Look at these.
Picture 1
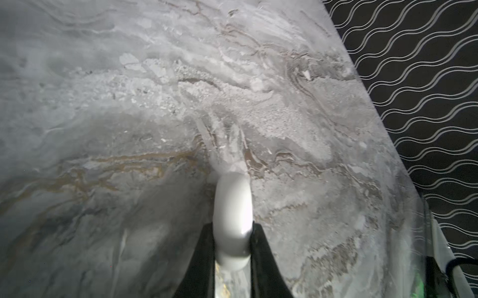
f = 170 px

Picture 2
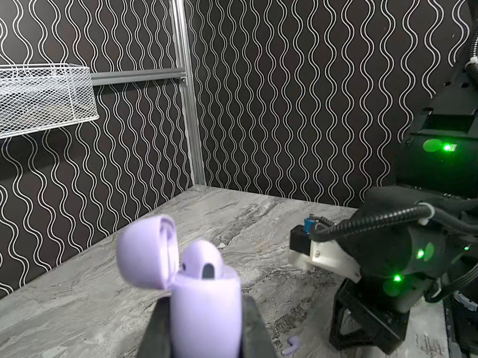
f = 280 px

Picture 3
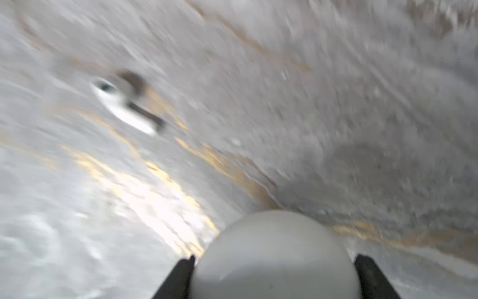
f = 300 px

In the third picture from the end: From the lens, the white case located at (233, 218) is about 80mm away.
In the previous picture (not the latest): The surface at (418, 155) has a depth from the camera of 305mm.
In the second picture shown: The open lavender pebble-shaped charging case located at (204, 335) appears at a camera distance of 71mm.
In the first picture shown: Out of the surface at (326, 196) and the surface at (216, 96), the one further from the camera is the surface at (326, 196).
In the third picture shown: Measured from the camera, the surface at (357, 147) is 138mm away.
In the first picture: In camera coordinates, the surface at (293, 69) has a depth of 254mm.
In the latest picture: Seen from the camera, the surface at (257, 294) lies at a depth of 80mm.
